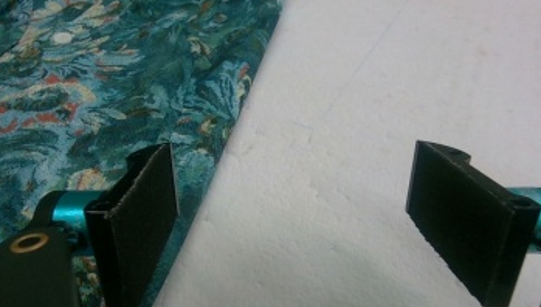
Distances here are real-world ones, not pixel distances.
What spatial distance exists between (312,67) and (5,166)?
0.578ft

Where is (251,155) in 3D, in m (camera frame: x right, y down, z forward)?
(-0.009, 0.001, 0.166)

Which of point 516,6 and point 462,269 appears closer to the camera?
point 462,269

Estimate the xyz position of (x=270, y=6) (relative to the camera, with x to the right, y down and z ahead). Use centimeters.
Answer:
(0.0, -10.5, 24.6)

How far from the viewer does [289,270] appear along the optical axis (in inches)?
4.93

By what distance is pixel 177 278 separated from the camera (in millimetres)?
124

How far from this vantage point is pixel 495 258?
0.07 m

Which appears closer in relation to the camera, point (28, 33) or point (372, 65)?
point (372, 65)

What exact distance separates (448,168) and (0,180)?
0.605 ft

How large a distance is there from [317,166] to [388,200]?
35 millimetres

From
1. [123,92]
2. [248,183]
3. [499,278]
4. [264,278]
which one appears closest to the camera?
[499,278]

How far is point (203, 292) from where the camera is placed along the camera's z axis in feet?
0.40

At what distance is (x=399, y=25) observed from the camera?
0.25 meters

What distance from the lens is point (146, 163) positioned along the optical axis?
3.39 inches

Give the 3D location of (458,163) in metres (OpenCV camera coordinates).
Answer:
(0.048, 0.003, 0.087)

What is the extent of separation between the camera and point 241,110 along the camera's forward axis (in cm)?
19.0

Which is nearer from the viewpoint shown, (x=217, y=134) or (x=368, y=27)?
(x=217, y=134)

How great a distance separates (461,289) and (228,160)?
109 millimetres

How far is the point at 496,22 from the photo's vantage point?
9.64 inches

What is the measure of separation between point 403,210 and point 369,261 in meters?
0.03

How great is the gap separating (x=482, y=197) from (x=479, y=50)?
0.605ft

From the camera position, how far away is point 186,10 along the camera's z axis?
270 mm

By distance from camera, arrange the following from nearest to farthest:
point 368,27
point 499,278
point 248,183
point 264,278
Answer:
point 499,278
point 264,278
point 248,183
point 368,27
